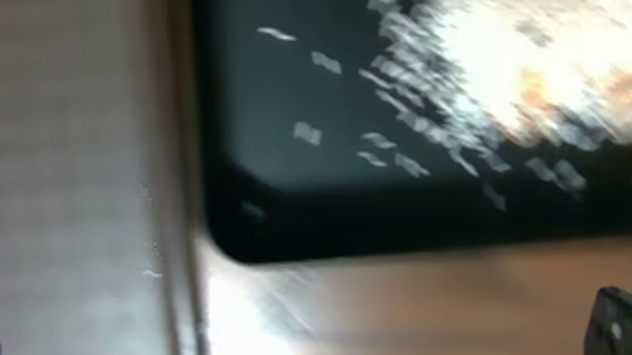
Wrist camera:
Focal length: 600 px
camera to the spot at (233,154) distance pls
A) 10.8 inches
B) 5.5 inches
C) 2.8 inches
A)

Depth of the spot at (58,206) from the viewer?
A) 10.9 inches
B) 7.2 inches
A)

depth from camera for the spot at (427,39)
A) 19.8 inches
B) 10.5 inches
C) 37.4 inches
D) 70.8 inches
B)

